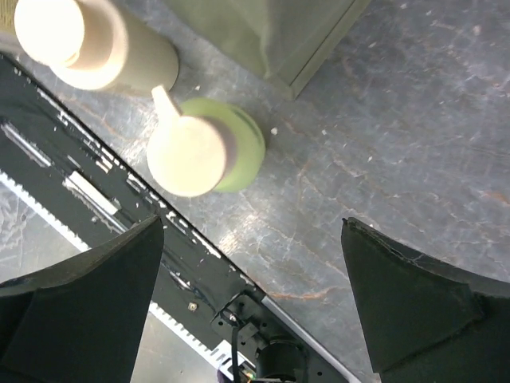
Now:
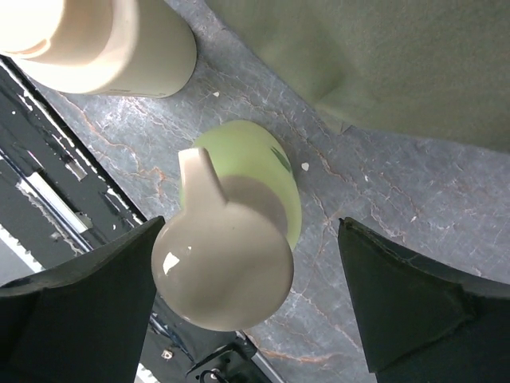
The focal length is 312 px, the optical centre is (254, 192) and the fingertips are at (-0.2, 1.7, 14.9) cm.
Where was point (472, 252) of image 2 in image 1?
[426, 179]
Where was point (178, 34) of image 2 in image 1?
[160, 45]
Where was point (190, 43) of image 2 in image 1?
[171, 52]
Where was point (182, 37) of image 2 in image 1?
[163, 48]
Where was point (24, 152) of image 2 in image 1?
[65, 157]
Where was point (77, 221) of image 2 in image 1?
[109, 205]
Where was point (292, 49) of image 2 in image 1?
[244, 42]
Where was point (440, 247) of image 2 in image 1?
[398, 179]
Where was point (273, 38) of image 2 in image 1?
[230, 37]
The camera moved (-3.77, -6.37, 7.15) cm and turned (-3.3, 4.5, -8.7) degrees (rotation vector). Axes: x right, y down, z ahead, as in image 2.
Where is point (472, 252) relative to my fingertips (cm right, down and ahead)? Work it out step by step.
In image 1: (426, 179)
Lens distortion: small
Without the rotation = (426, 179) rotated by (3.3, -4.5, 8.7) degrees = (397, 185)
Disparity in x = 397 - 472 = -75 px
Pixels from centre = 397 - 254 = 143 px
Depth = (focal length · move right - pixels from centre · move ahead) / disparity = (312 · (-3.77) - 143 · 7.15) / (-75) = (-1176.24 - 1022.45) / (-75) = -2198.69 / (-75) = 29.3 cm
Right of the camera ≈ 20.8 cm
Down from the camera ≈ 5.7 cm
From the fingertips = (right, down, depth) - fingertips = (20.8, 5.7, 29.3) - (-0.2, 1.7, 14.9) = (21.0, 4.0, 14.4) cm
Would closing now pinch that exact spot? no
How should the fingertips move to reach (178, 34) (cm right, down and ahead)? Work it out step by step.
In image 1: (160, 45)
Lens distortion: small
Without the rotation = (160, 45) rotated by (3.3, -4.5, 8.7) degrees = (156, 3)
Disparity in y = 3 - 34 = -31 px
Pixels from centre = 3 - 192 = -189 px
Depth = (focal length · move down - pixels from centre · move ahead) / disparity = (312 · (-6.37) - (-189) · 7.15) / (-31) = (-1987.44 - (-1351.35)) / (-31) = -636.09 / (-31) = 20.5 cm
Right of the camera = (x - centre x) · depth / focal length = (178 - 254) · 20.5 / 312 = -5.0 cm
Down from the camera = (y - centre y) · depth / focal length = (34 - 192) · 20.5 / 312 = -10.4 cm
From the fingertips = (right, down, depth) - fingertips = (-5.0, -10.4, 20.5) - (-0.2, 1.7, 14.9) = (-4.8, -12.1, 5.6) cm
Would closing now pinch that exact spot? no
